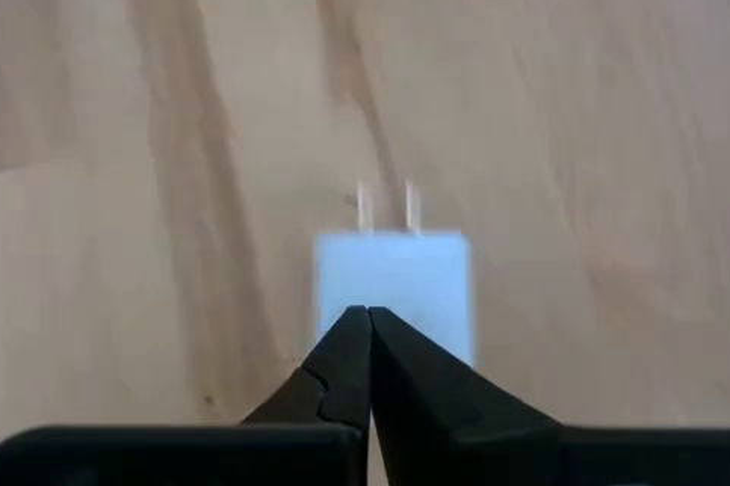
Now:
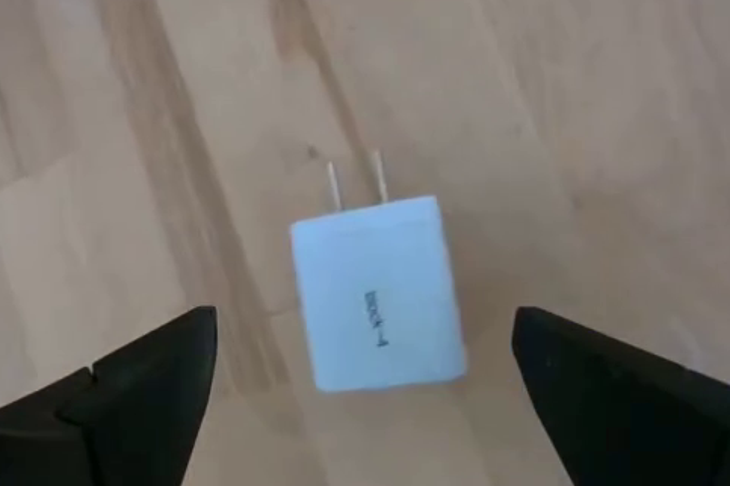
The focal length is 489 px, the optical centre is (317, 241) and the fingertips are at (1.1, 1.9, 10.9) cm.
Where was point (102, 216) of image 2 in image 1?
[98, 226]
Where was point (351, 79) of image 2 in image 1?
[396, 128]
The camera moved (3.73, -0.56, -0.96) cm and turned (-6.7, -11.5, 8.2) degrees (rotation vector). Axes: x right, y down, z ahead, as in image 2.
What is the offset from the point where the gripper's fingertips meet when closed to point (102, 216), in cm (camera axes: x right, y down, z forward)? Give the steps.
In image 1: (98, 226)
Lens distortion: small
Corrected for the turn = (98, 226) rotated by (6.7, 11.5, -8.2) degrees = (202, 194)
Parallax in x = 202 - 102 = 100 px
Pixels from centre = 202 - 317 = -115 px
Depth = (focal length * move right - pixels from centre * move ahead) / parallax = (489 * 3.73 - (-115) * (-0.96)) / 100 = (1823.97 - 110.4) / 100 = 1713.57 / 100 = 17.1 cm
Right of the camera = (x - centre x) * depth / focal length = (102 - 317) * 17.1 / 489 = -7.5 cm
Down from the camera = (y - centre y) * depth / focal length = (216 - 241) * 17.1 / 489 = -0.9 cm
Offset = (right, down, depth) - fingertips = (-7.5, -0.9, 17.1) - (1.1, 1.9, 10.9) = (-8.6, -2.8, 6.2) cm
Would the fingertips close on that exact spot? no
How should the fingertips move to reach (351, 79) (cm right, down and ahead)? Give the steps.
In image 1: (396, 128)
Lens distortion: small
Corrected for the turn = (396, 128) rotated by (6.7, 11.5, -8.2) degrees = (483, 39)
Parallax in x = 483 - 351 = 132 px
Pixels from centre = 483 - 317 = 166 px
Depth = (focal length * move right - pixels from centre * move ahead) / parallax = (489 * 3.73 - 166 * (-0.96)) / 132 = (1823.97 - (-159.36)) / 132 = 1983.33 / 132 = 15.0 cm
Right of the camera = (x - centre x) * depth / focal length = (351 - 317) * 15.0 / 489 = 1.0 cm
Down from the camera = (y - centre y) * depth / focal length = (79 - 241) * 15.0 / 489 = -5.0 cm
Offset = (right, down, depth) - fingertips = (1.0, -5.0, 15.0) - (1.1, 1.9, 10.9) = (-0.1, -6.9, 4.1) cm
Would the fingertips close on that exact spot? no
